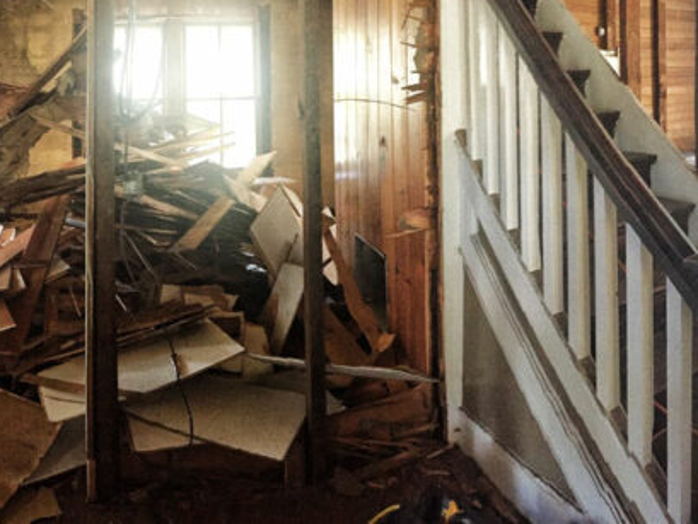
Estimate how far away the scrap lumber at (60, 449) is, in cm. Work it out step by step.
Endpoints: (83, 415), (41, 482)
True size: about 32.1 cm
Size in pixels = sqrt((83 - 41)^2 + (482 - 415)^2) = 79 px
Focal length: about 620 px
Depth = focal length * true size / size in pixels = 620 * 32.1 / 79 = 251.9 cm
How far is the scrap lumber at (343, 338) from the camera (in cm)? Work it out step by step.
Endpoints: (325, 305), (364, 364)
True size: about 35.9 cm
Size in pixels = sqrt((364 - 325)^2 + (364 - 305)^2) = 71 px
Depth = focal length * true size / size in pixels = 620 * 35.9 / 71 = 313.5 cm
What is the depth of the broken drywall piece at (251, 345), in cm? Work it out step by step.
Endpoints: (246, 321), (246, 377)
True size: about 27.1 cm
Size in pixels = 377 - 321 = 56 px
Depth = focal length * true size / size in pixels = 620 * 27.1 / 56 = 300.0 cm
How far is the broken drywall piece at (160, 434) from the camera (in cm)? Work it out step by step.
Endpoints: (128, 427), (202, 442)
True size: about 29.3 cm
Size in pixels = sqrt((202 - 128)^2 + (442 - 427)^2) = 76 px
Depth = focal length * true size / size in pixels = 620 * 29.3 / 76 = 239.0 cm
